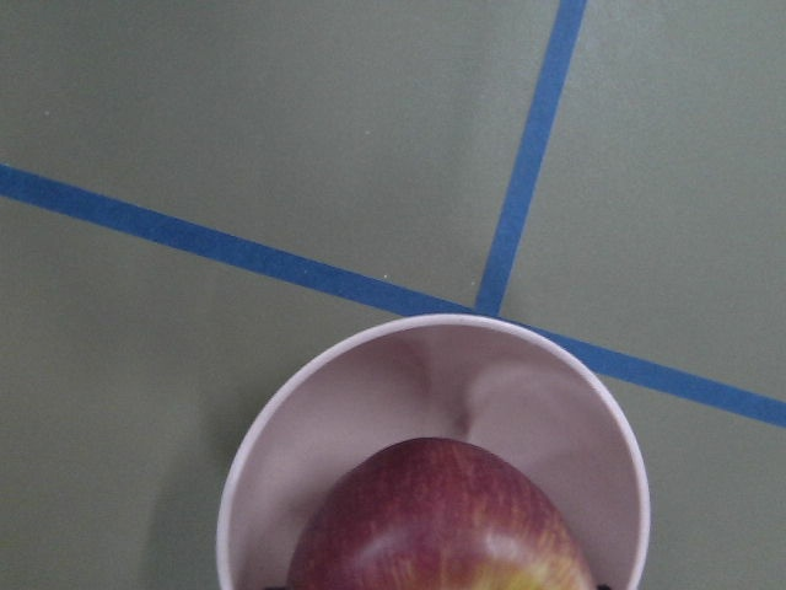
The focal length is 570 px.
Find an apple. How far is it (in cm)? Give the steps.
Position in the image: (432, 515)
Opposite edges: (313, 513), (559, 513)
Size in the image = 559 - 313 = 246 px
Physical size: about 6.4 cm
Depth = focal length * physical size / size in the image = 570 * 6.4 / 246 = 14.8 cm
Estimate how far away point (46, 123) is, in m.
0.19
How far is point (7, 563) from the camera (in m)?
0.20
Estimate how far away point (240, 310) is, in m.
0.20
